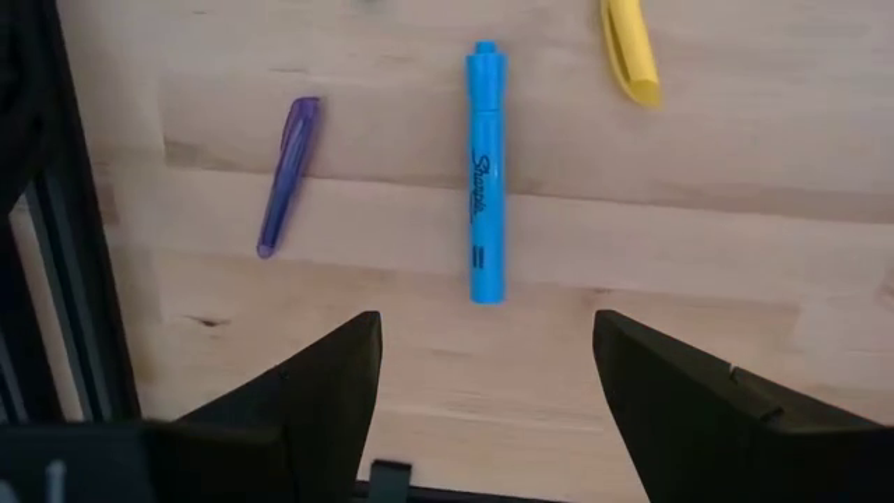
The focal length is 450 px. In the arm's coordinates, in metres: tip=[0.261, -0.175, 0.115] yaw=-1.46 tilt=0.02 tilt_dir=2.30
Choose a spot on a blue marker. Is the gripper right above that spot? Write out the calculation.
Blue marker: at (484, 171)
Where the gripper would land: (477, 213)
Error right in the image ≈ 0.002 m
Error up in the image ≈ 0.020 m
Image right, in the arm's axes = (cos(yaw), sin(yaw)) = (cos(-1.46), sin(-1.46)) = (0.111, -0.994)
Image up, in the arm's axes = (-sin(yaw), cos(yaw)) = (0.994, 0.111)
Move = error right * image right + error up * image up = 0.002 * (0.111, -0.994) + 0.020 * (0.994, 0.111) = (0.020, 0.000) m
New position = tip + move = (0.261, -0.175) + (0.020, 0.000) = (0.281, -0.175) m
Distance to move = sqrt(0.020^2 + 0.000^2) = 0.02000 m
Lined up (within 0.02 m)? 0.02000 >= 0.02, so no
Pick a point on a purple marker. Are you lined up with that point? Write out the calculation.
Purple marker: at (287, 176)
Where the gripper would land: (477, 213)
Error right in the image ≈ -0.094 m
Error up in the image ≈ 0.014 m
Image right, in the arm's axes = (cos(yaw), sin(yaw)) = (cos(-1.46), sin(-1.46)) = (0.111, -0.994)
Image up, in the arm's axes = (-sin(yaw), cos(yaw)) = (0.994, 0.111)
Move = error right * image right + error up * image up = -0.094 * (0.111, -0.994) + 0.014 * (0.994, 0.111) = (0.003, 0.095) m
New position = tip + move = (0.261, -0.175) + (0.003, 0.095) = (0.264, -0.080) m
Distance to move = sqrt(0.003^2 + 0.095^2) = 0.095 m
Lined up (within 0.02 m)? 0.095 >= 0.02, so no
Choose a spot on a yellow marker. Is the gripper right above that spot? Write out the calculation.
Yellow marker: at (630, 50)
Where the gripper would land: (477, 213)
Error right in the image ≈ 0.064 m
Error up in the image ≈ 0.070 m
Image right, in the arm's axes = (cos(yaw), sin(yaw)) = (cos(-1.46), sin(-1.46)) = (0.111, -0.994)
Image up, in the arm's axes = (-sin(yaw), cos(yaw)) = (0.994, 0.111)
Move = error right * image right + error up * image up = 0.064 * (0.111, -0.994) + 0.070 * (0.994, 0.111) = (0.077, -0.056) m
New position = tip + move = (0.261, -0.175) + (0.077, -0.056) = (0.338, -0.231) m
Distance to move = sqrt(0.077^2 + (-0.056)^2) = 0.095 m
Lined up (within 0.02 m)? 0.095 >= 0.02, so no
